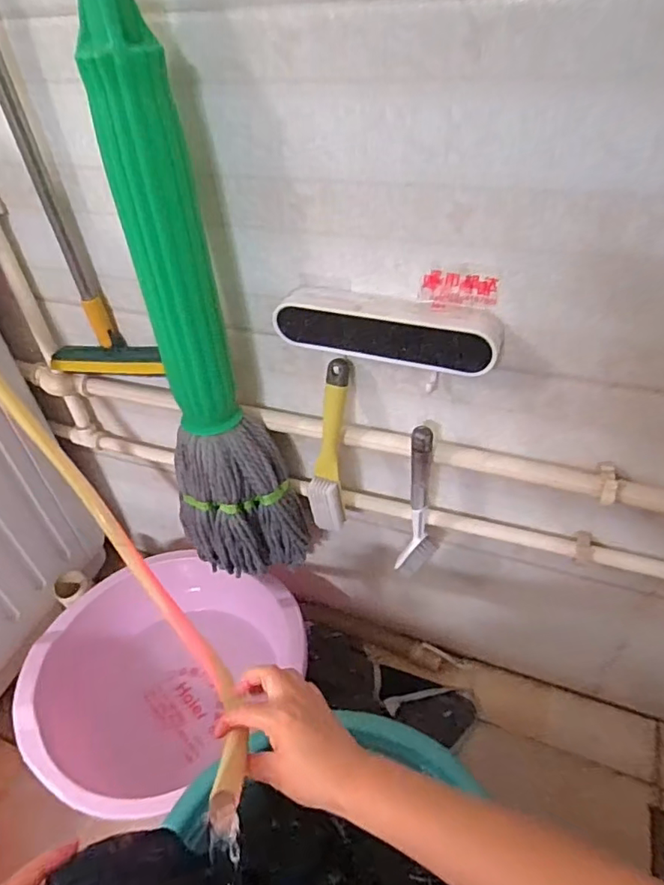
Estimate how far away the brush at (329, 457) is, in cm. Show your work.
Edge pixels: (334, 358), (326, 531)
True size across the line of sight ≈ 20.9 cm
Size in the image = sqrt((334 - 326)^2 + (531 - 358)^2) = 173 px
Focal length ≈ 540 px
Distance = focal length * true size / size in the image = 540 * 20.9 / 173 = 65.2 cm
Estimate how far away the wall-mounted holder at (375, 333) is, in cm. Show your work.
Edge pixels: (273, 315), (503, 346)
True size across the line of sight ≈ 23.5 cm
Size in the image = sqrt((503 - 273)^2 + (346 - 315)^2) = 232 px
Distance = focal length * true size / size in the image = 540 * 23.5 / 232 = 54.7 cm
